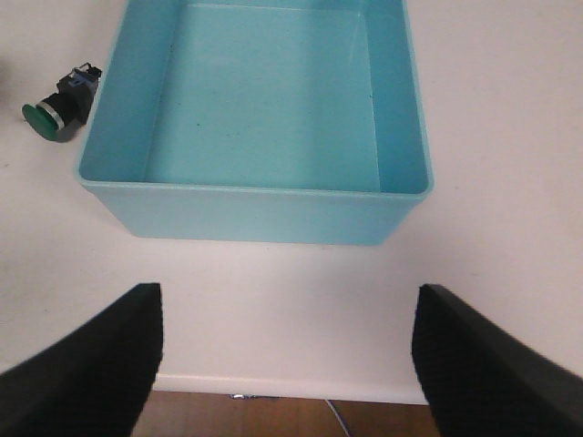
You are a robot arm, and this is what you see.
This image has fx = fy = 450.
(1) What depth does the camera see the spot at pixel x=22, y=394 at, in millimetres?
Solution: That's 66 mm.
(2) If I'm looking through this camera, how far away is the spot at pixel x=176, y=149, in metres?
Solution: Depth: 0.423 m.
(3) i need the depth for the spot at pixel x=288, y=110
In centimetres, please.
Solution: It's roughly 45.1 cm from the lens.
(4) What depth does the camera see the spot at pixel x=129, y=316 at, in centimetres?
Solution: Somewhere near 9.3 cm.
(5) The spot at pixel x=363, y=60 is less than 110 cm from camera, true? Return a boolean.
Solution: True
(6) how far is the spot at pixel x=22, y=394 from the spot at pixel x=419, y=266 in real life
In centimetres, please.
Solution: ~35.5 cm
